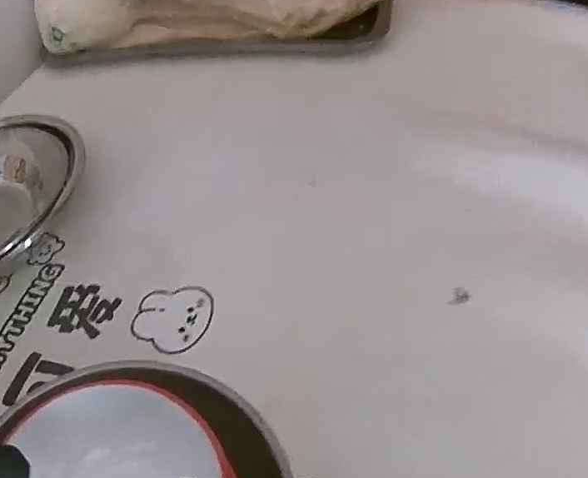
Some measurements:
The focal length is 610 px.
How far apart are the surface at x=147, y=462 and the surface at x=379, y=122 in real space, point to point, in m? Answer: 0.282 m
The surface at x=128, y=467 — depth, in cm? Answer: 17.2 cm
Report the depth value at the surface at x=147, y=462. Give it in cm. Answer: 17.3 cm
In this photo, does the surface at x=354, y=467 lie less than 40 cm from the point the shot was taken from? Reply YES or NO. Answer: YES
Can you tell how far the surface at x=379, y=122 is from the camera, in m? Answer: 0.395 m
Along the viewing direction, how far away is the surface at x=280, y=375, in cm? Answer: 27.1 cm
